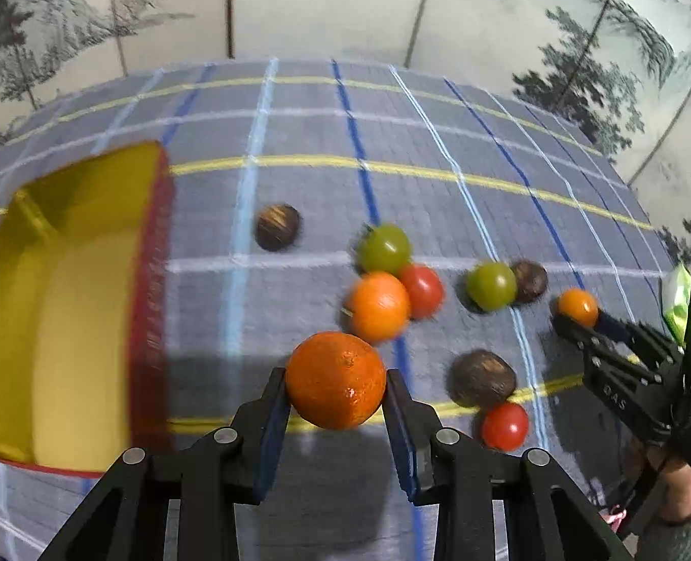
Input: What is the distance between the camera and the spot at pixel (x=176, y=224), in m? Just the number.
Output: 0.22
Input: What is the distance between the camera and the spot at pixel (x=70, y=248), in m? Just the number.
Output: 0.19
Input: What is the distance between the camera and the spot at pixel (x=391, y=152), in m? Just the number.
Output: 0.31
